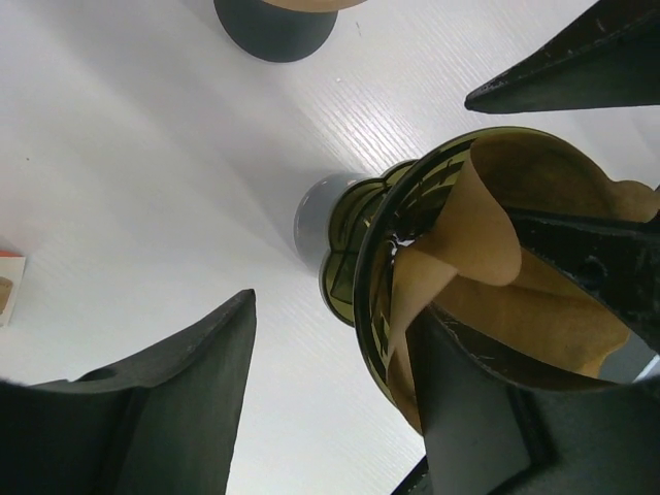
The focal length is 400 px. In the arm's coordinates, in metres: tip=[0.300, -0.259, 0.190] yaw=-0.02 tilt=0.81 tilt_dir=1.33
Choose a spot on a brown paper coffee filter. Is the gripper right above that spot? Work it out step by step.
Brown paper coffee filter: pixel (468, 267)
Where the gripper would land: (281, 251)
Offset right in the picture: about 0.031 m
Offset up in the picture: about 0.017 m, after correcting for the viewing angle (in raw pixels, the point is below the landing spot)
Picture right, in the arm's axes = (cos(yaw), sin(yaw)) = (cos(-0.02), sin(-0.02)) = (1.000, -0.020)
Picture up, in the arm's axes = (-sin(yaw), cos(yaw)) = (0.020, 1.000)
Move = offset right * picture right + offset up * picture up = 0.031 * (1.000, -0.020) + 0.017 * (0.020, 1.000) = (0.031, 0.016) m
Target = tip + move = (0.300, -0.259) + (0.031, 0.016) = (0.331, -0.243) m
Distance to move = sqrt(0.031^2 + 0.016^2) = 0.035 m
Lined up (within 0.02 m)? 0.035 >= 0.02, so no
